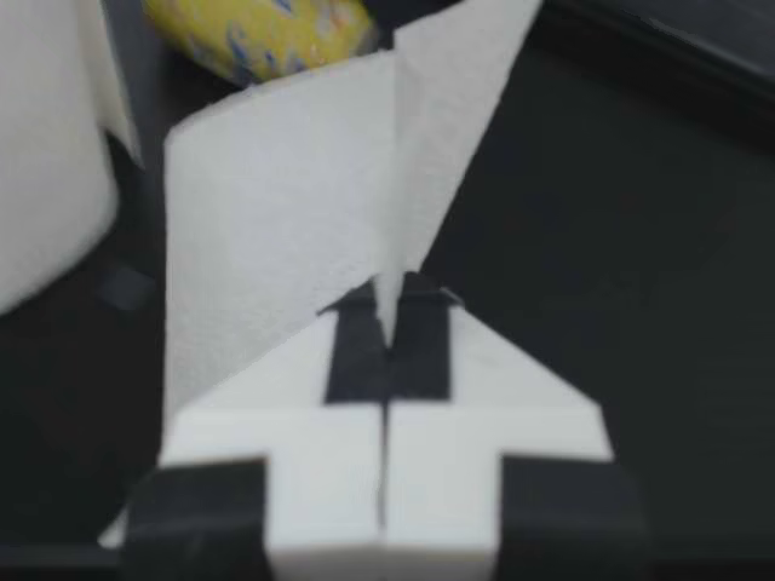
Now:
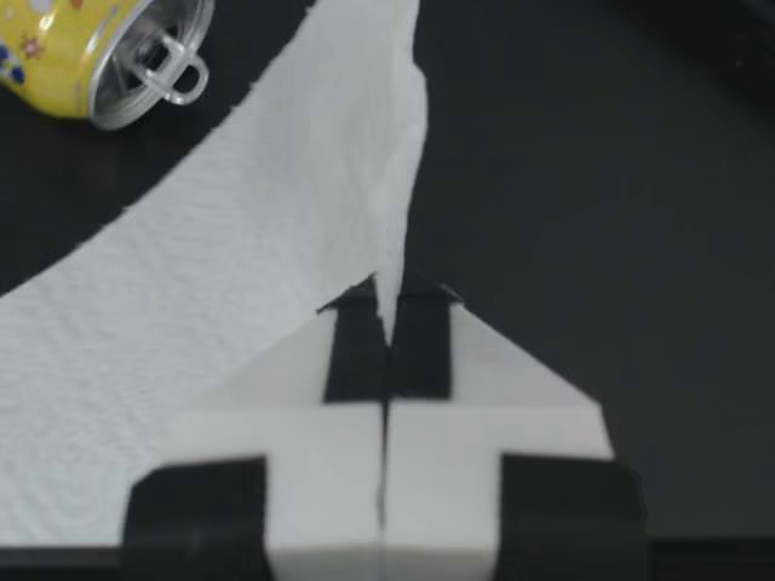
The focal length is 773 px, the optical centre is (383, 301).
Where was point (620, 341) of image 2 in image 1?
[638, 193]
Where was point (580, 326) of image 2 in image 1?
[613, 187]
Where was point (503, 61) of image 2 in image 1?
[527, 69]
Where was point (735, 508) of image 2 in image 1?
[732, 268]
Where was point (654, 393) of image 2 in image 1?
[666, 216]
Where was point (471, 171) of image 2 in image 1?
[528, 121]
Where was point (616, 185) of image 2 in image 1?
[610, 121]
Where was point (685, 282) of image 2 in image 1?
[664, 162]
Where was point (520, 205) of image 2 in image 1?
[560, 134]
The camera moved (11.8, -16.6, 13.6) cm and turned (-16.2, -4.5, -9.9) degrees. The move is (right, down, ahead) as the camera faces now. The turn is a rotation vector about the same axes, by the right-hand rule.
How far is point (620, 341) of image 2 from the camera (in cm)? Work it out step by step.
Match in image 1: (638, 193)
Lens distortion: small
Corrected for the turn = (638, 193) rotated by (16.2, 4.5, 9.9) degrees = (767, 6)
Disparity in y = 6 - 341 = -335 px
Pixels from centre = 6 - 301 = -295 px
Depth = (focal length × move down - pixels from centre × move ahead) / disparity = (773 × (-16.6) - (-295) × 13.6) / (-335) = (-12831.8 - (-4012)) / (-335) = -8819.8 / (-335) = 26.3 cm
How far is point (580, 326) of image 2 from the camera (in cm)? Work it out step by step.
Match in image 1: (613, 187)
Lens distortion: small
Corrected for the turn = (613, 187) rotated by (16.2, 4.5, 9.9) degrees = (741, -5)
Disparity in y = -5 - 326 = -331 px
Pixels from centre = -5 - 301 = -306 px
Depth = (focal length × move down - pixels from centre × move ahead) / disparity = (773 × (-16.6) - (-306) × 13.6) / (-331) = (-12831.8 - (-4161.6)) / (-331) = -8670.2 / (-331) = 26.2 cm
